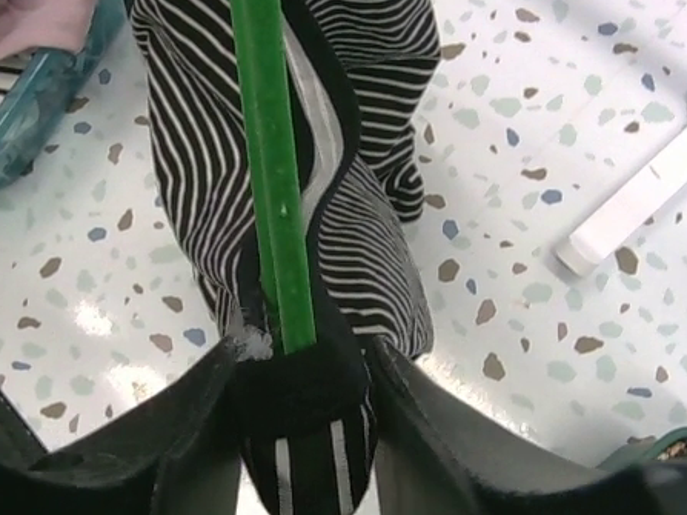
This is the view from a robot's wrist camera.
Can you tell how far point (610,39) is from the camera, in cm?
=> 50.8
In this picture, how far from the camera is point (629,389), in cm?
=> 42.9
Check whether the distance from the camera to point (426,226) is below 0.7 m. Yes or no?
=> yes
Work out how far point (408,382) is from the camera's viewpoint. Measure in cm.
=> 10.7
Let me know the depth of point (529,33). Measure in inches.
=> 20.2
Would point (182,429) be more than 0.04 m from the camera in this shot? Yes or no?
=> yes
